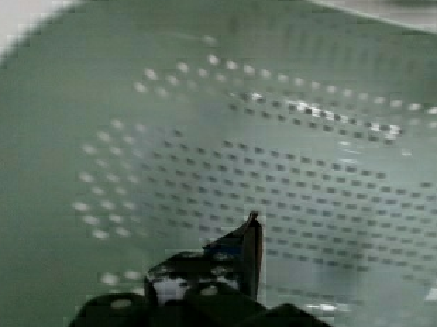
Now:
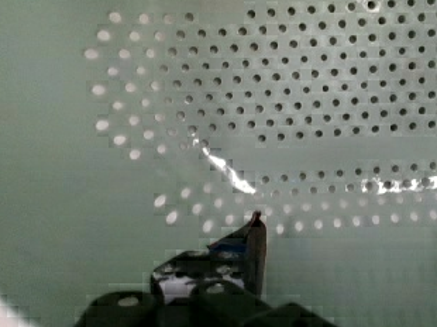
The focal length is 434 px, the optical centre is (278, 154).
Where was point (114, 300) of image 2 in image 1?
on the gripper
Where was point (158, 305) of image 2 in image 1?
on the gripper
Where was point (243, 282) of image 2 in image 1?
on the gripper
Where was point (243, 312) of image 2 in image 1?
on the gripper
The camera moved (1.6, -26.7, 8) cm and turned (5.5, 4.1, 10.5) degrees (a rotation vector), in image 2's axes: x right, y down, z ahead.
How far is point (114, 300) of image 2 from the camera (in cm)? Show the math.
In image 1: it moves with the camera, so can't triangulate
Depth by eye ≈ 9.8 cm
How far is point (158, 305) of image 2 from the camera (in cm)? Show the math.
In image 1: it moves with the camera, so can't triangulate
Depth by eye ≈ 9.8 cm
